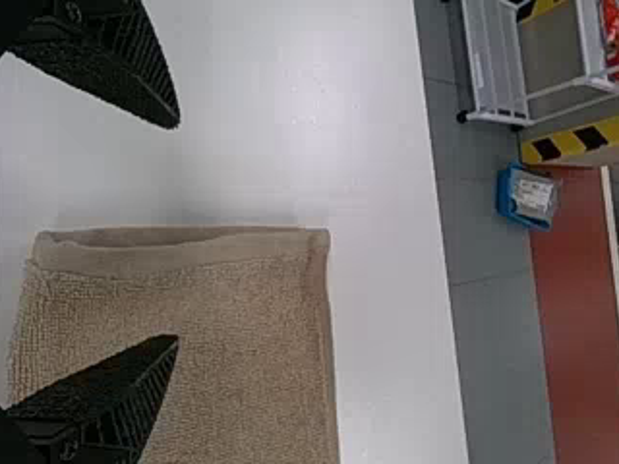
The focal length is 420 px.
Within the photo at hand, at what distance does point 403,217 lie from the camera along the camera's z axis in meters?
0.332

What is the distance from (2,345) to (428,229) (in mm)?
284

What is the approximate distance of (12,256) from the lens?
0.677 ft

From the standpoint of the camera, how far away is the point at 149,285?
0.742 feet

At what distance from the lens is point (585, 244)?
211.2 centimetres

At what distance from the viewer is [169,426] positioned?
23.0cm

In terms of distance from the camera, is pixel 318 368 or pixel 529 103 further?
pixel 529 103

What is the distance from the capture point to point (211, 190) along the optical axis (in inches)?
10.12

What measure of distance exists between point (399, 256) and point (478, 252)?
1438 mm

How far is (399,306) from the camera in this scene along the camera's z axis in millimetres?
323

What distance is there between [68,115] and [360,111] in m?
0.192

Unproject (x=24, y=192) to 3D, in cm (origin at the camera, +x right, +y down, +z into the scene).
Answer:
(-13.6, -1.9, 21.1)

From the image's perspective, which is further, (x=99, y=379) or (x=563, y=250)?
(x=563, y=250)

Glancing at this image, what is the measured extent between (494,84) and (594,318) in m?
1.375

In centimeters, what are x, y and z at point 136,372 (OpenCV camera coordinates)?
(-6.4, 5.2, 16.2)

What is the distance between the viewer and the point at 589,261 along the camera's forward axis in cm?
211.1

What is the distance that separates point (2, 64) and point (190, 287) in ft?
0.458

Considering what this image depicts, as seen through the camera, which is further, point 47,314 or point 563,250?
point 563,250

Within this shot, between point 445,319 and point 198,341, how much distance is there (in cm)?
20.7

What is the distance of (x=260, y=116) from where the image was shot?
277mm

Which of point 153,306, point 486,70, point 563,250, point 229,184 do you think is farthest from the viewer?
point 563,250

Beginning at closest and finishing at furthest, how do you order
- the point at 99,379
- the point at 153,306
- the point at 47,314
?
the point at 99,379, the point at 47,314, the point at 153,306

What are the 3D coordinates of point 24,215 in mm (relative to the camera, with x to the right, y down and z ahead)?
(-135, -8, 210)
